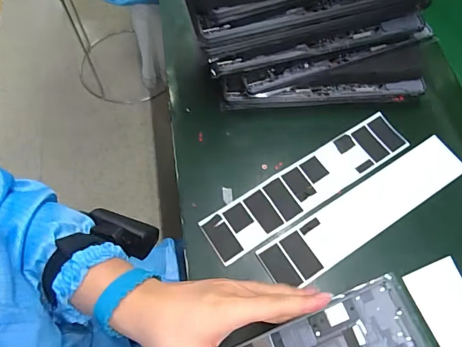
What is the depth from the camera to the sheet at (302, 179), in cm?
44.2
